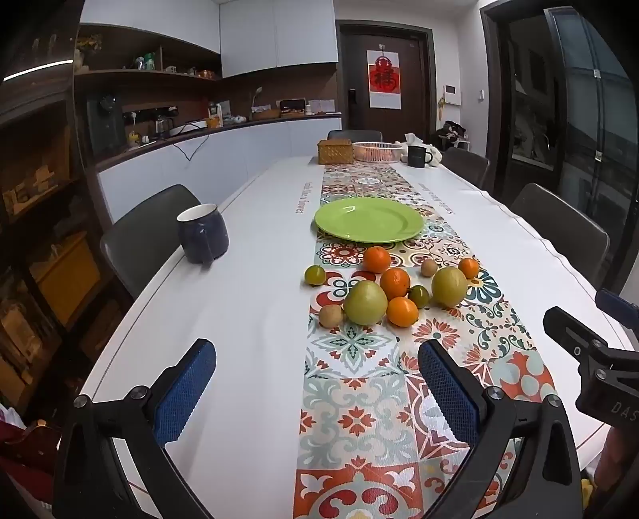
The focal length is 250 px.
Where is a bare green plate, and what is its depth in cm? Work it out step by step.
Position in the image: (370, 220)
Opposite edges: (314, 217), (425, 223)
Span in the image = √((425 − 314)² + (223 − 217)²) = 111 px
Actual span ≈ 21.7 cm
Depth = focal length × actual span / span in the image = 250 × 21.7 / 111 = 48.9 cm
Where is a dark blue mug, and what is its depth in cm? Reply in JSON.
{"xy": [204, 232], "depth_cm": 35.2}
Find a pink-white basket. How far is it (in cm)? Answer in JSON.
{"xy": [378, 151], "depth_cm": 99.3}
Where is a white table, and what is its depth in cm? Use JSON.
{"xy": [248, 319], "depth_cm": 28.9}
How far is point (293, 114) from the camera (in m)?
1.834
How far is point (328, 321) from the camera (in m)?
0.259
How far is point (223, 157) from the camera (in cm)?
154.6
